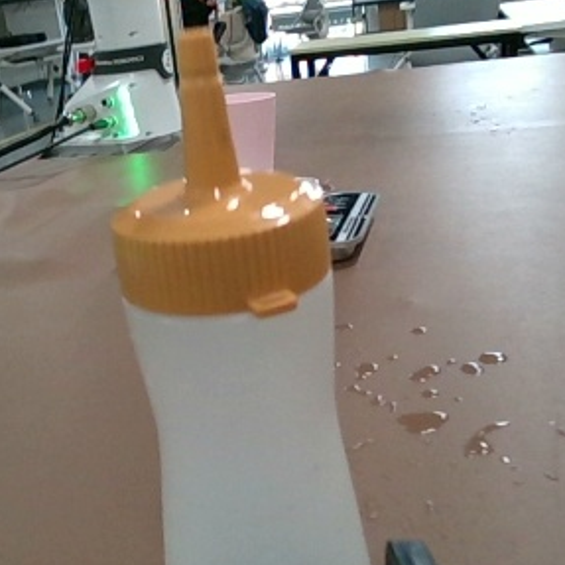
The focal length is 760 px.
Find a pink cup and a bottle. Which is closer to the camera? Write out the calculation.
Pink cup: at (254, 111), depth ~ 63.4 cm
Bottle: at (223, 252), depth ~ 16.7 cm
Comparison: 16.7 < 63.4
Answer: bottle
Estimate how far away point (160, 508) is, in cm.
33.3
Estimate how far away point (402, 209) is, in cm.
70.9
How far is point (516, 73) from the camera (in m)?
1.464
